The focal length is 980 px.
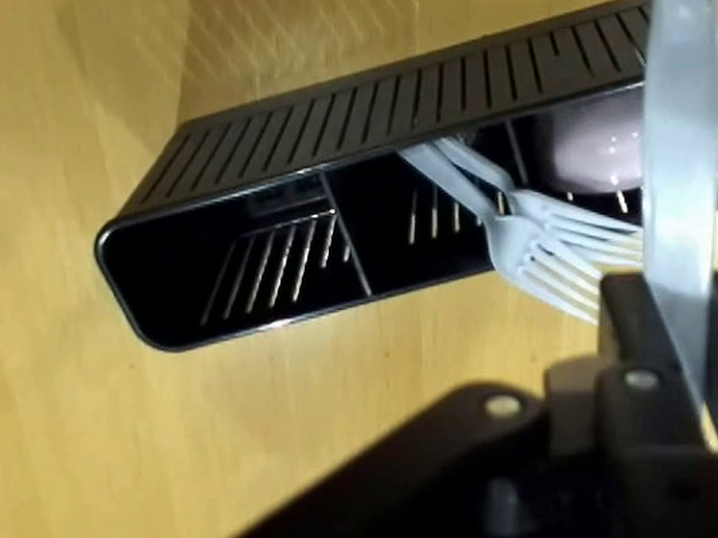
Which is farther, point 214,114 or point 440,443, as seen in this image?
point 214,114

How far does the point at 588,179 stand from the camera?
0.408m

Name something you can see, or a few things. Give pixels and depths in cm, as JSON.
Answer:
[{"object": "utensil basket", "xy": [432, 99], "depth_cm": 39.2}]

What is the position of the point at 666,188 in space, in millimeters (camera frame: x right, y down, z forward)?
(48, -13, 149)

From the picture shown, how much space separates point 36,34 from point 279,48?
10.7 centimetres

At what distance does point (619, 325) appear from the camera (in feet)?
0.479

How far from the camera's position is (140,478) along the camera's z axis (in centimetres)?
60.0

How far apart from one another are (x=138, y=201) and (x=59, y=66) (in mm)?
112

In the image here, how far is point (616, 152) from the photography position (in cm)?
40.1

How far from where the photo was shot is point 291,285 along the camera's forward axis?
0.412 meters

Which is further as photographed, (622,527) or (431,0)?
(431,0)

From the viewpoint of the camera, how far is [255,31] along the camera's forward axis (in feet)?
1.496

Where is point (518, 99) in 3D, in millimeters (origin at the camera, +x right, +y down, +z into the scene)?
(59, -63, 360)

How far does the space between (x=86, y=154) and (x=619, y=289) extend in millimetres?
382

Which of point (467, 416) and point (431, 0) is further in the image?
point (431, 0)

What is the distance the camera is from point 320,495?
0.107m

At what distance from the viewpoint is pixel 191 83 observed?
0.471 metres

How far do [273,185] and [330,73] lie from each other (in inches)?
4.62
